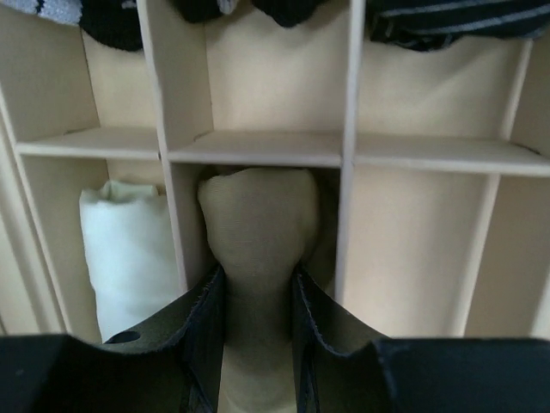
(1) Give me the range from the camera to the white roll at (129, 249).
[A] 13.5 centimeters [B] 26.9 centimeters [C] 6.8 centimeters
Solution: A
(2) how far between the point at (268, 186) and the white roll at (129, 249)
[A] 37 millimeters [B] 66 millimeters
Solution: B
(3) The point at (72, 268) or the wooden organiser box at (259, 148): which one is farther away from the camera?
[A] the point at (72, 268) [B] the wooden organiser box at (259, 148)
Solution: A
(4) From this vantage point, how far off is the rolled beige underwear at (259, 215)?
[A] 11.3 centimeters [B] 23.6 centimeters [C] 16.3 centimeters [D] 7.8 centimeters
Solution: A
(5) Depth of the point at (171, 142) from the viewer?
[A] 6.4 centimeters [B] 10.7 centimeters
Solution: B
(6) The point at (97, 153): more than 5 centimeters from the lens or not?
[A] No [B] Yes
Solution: B
